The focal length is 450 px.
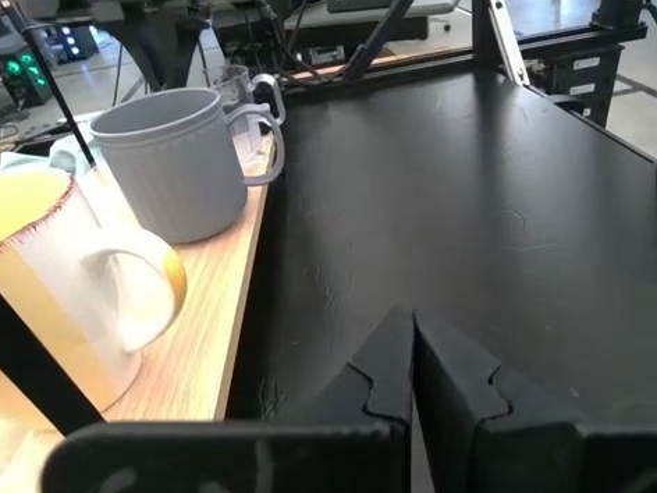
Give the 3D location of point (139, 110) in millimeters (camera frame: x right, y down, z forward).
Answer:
(-138, -100, 347)

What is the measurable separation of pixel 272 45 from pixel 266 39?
0.02m

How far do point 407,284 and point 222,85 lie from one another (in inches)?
9.83

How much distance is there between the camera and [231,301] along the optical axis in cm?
29.0

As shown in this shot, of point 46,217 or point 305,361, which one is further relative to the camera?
point 305,361

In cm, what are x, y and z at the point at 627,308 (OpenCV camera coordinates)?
(19.0, 3.9, 26.8)

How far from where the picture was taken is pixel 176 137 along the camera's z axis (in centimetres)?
29.6

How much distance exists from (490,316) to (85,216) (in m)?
0.23

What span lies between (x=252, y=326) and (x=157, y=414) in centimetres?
9.9

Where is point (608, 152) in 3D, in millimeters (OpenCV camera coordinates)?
(279, -94, 423)

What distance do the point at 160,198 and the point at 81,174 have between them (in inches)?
11.34

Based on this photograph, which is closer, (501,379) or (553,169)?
(501,379)

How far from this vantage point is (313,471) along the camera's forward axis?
3.6cm

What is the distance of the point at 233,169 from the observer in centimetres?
34.4

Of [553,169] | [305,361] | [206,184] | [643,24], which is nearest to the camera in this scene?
[305,361]

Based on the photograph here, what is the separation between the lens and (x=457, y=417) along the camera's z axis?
6.7 centimetres

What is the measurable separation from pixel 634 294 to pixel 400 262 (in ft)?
0.53

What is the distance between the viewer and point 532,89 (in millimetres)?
585

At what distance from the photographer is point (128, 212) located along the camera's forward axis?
15.56 inches

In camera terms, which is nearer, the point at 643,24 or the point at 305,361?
the point at 305,361

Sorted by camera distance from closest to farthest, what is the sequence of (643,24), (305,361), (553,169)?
(305,361) < (553,169) < (643,24)

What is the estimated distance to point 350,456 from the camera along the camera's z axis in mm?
35

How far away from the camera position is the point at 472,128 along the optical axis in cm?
51.8
